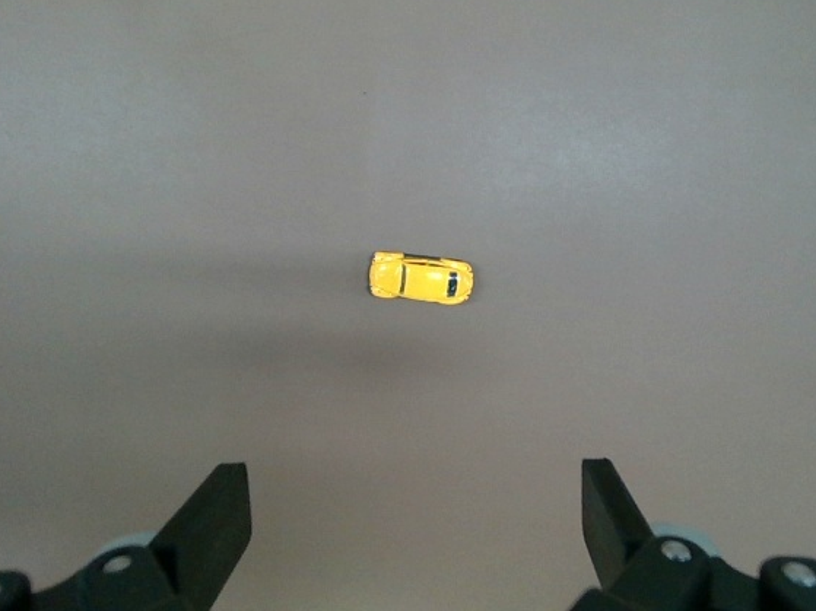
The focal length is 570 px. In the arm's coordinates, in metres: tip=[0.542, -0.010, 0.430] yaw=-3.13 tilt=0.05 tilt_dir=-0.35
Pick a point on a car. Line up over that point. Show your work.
Car: at (429, 279)
Where the gripper would land: (457, 283)
Gap right in the image ≈ -0.028 m
Gap up in the image ≈ 0.005 m
Image right, in the arm's axes = (cos(yaw), sin(yaw)) = (cos(-3.13), sin(-3.13)) = (-1.000, -0.012)
Image up, in the arm's axes = (-sin(yaw), cos(yaw)) = (0.012, -1.000)
Move = gap right × image right + gap up × image up = -0.028 × (-1.000, -0.012) + 0.005 × (0.012, -1.000) = (0.028, -0.005) m
New position = tip + move = (0.542, -0.010) + (0.028, -0.005) = (0.570, -0.015) m
Length of the move = √(0.028² + (-0.005)²) = 0.028 m
Lined up before the move (within 0.02 m)? 0.028 ≥ 0.02, so no
